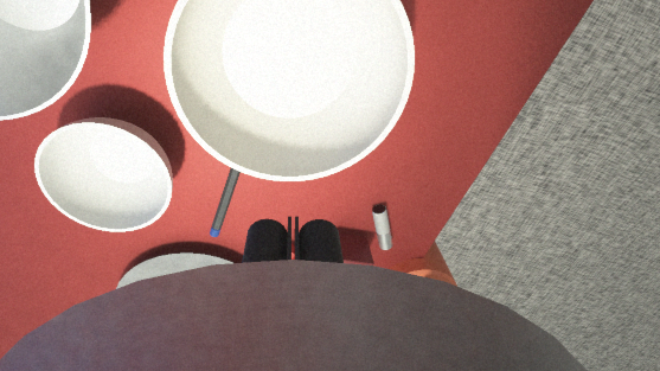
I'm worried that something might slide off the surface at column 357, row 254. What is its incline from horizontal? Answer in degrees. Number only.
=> 90
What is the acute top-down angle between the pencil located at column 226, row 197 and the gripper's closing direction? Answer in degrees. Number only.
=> 71
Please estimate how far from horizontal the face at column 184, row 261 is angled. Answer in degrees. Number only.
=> 14
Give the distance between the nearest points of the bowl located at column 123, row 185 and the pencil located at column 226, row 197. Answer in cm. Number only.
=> 4.9
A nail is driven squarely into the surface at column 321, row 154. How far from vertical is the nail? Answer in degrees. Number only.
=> 72
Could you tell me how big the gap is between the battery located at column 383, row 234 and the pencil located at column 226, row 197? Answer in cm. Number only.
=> 13.4
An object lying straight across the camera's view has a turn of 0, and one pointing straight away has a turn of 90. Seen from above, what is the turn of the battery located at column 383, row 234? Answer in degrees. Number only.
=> 78
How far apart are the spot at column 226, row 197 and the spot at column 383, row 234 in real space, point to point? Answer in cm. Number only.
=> 15.9
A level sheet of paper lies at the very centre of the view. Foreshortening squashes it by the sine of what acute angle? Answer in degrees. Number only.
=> 55
